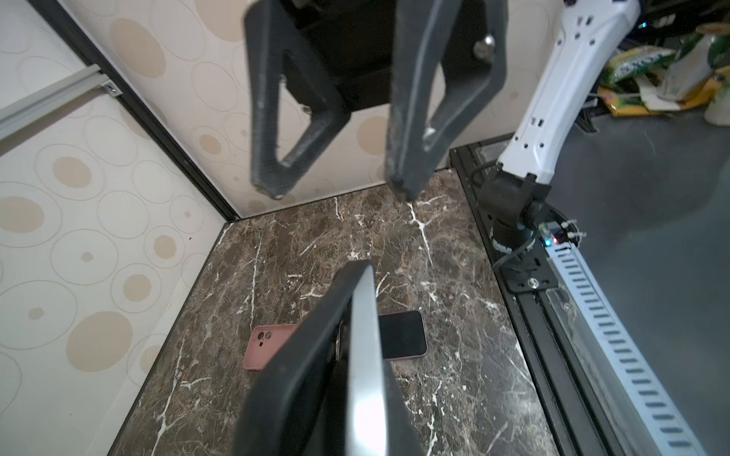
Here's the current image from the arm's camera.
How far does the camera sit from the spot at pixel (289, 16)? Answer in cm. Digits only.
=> 12.5
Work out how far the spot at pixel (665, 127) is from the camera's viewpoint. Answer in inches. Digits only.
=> 20.3
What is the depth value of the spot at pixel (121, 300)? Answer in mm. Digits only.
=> 549
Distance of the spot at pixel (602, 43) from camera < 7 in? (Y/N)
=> N.
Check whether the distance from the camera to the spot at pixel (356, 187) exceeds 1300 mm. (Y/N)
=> N.
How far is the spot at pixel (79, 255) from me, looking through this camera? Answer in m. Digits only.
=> 0.496
